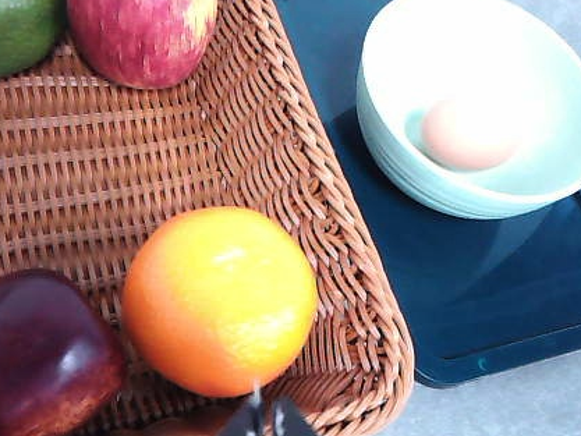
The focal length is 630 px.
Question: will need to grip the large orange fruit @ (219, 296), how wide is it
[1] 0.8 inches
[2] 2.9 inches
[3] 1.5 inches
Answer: 2

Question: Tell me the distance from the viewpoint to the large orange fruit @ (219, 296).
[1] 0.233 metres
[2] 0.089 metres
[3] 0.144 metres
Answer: 1

